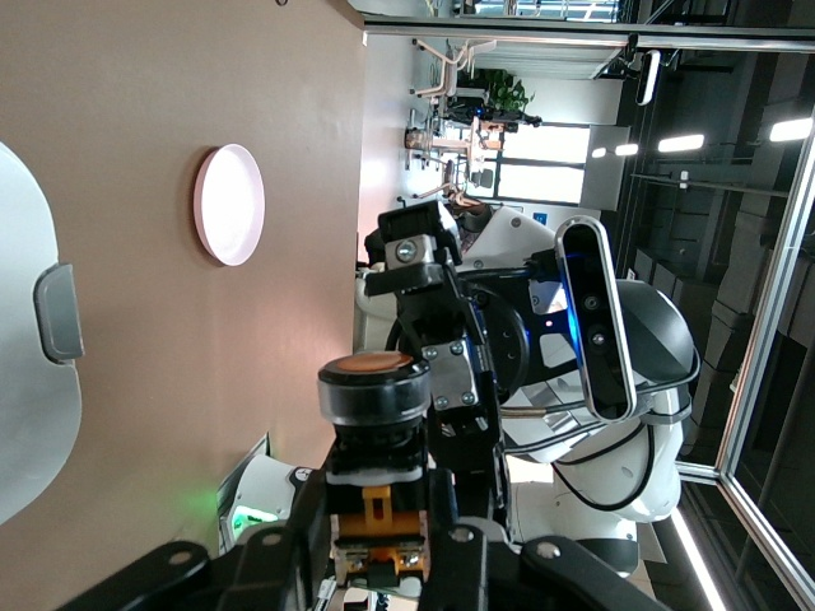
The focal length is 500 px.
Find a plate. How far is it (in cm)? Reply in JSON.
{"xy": [231, 203], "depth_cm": 78.1}
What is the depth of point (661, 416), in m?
0.505
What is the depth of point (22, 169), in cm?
31.9
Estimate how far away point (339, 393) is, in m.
0.143
